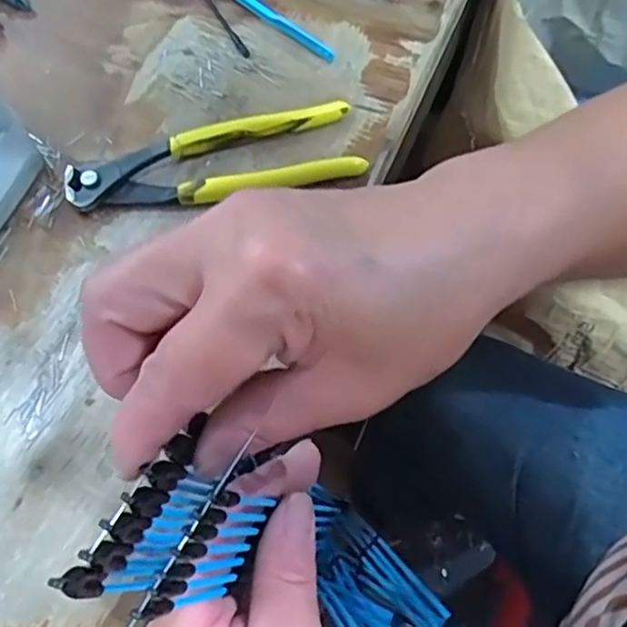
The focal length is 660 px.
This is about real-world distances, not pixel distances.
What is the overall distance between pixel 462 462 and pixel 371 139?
8.93 inches

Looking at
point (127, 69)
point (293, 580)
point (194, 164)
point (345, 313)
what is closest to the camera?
point (345, 313)

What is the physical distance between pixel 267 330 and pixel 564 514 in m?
0.354

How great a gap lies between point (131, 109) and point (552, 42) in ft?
1.712

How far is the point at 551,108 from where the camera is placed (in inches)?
15.85

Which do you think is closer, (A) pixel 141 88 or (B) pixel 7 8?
(A) pixel 141 88

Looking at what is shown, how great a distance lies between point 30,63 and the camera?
1.454ft

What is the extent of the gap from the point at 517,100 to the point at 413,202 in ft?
0.915

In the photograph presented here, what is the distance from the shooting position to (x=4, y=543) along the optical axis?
29.7cm

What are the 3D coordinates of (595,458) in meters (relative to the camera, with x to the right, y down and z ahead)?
(0.187, 0.096, 0.435)

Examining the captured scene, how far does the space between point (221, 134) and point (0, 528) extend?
235 millimetres

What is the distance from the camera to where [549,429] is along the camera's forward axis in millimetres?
448

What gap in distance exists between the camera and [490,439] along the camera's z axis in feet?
1.487

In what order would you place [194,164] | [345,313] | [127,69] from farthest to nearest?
[127,69], [194,164], [345,313]

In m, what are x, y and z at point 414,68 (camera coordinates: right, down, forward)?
(0.063, -0.153, 0.411)

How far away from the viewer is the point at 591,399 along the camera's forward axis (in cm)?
46.0

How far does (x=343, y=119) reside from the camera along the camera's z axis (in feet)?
1.292

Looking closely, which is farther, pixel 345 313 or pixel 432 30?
pixel 432 30

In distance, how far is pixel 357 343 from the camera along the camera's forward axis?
162 mm

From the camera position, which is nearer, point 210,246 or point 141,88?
point 210,246

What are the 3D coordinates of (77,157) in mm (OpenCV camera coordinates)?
(-142, -94, 395)

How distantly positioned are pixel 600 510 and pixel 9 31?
0.516 metres

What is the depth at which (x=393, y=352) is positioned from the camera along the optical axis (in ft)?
0.546
